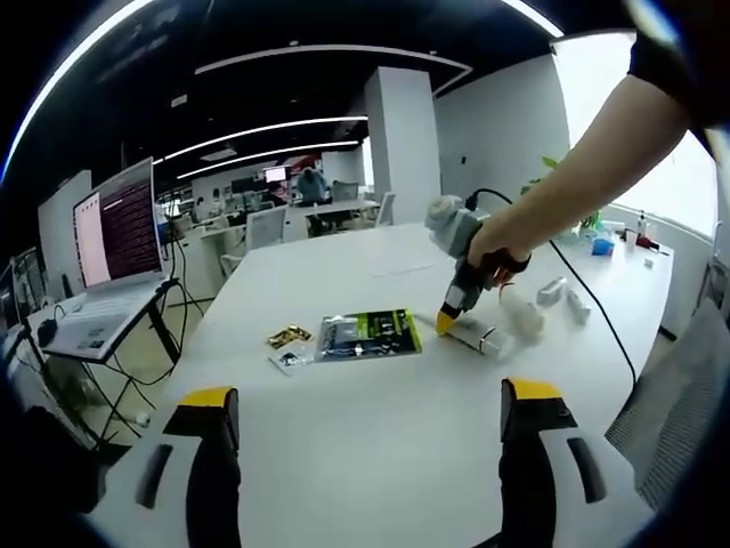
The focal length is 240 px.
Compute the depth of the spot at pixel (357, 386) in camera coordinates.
Looks like 0.286 m.
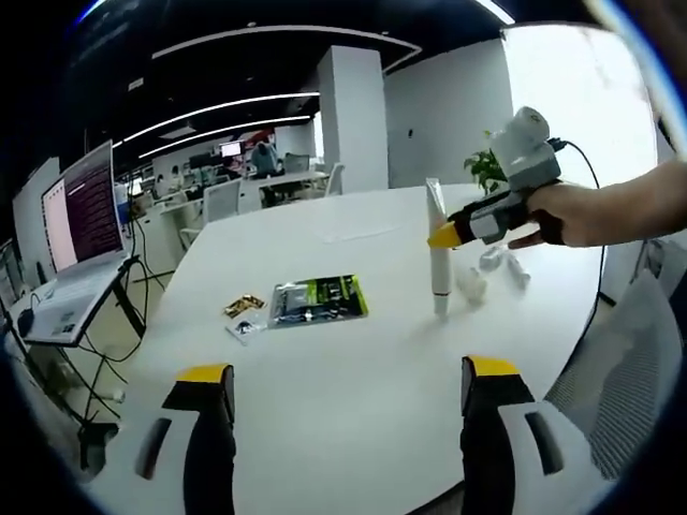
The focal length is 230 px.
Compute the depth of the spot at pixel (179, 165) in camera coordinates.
Looks like 4.422 m.
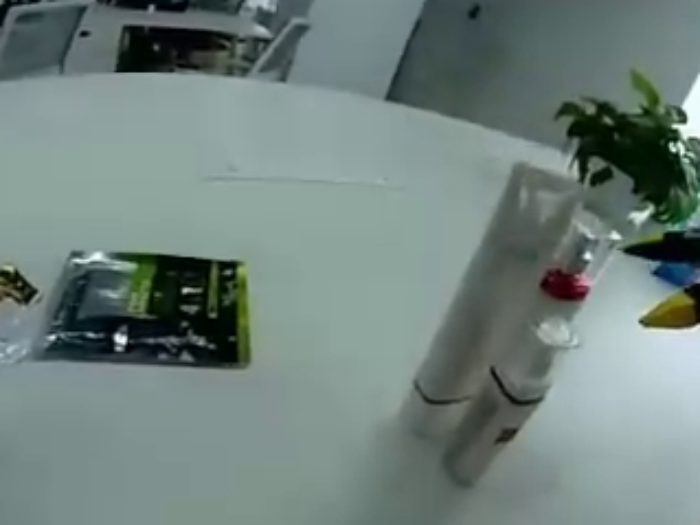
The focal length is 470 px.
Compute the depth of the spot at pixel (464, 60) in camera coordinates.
Looks like 3.378 m.
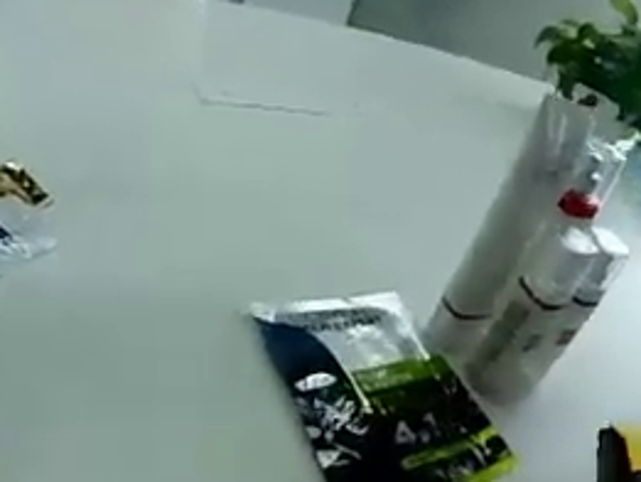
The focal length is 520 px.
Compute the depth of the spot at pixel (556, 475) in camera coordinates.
Looks like 0.286 m.
